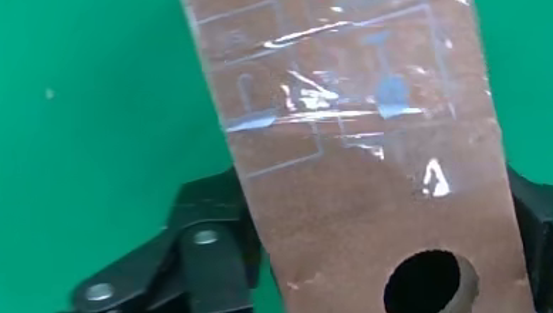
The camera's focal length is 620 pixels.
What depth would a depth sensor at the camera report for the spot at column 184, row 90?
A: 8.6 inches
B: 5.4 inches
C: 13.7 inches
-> C
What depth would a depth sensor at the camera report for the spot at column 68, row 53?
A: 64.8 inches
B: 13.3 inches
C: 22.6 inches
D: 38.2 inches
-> B
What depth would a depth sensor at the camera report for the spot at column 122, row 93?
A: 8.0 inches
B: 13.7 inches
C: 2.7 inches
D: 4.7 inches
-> B
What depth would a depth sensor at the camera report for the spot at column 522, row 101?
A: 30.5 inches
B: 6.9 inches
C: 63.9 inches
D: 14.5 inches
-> D
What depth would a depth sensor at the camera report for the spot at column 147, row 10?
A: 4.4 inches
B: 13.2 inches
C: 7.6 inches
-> B
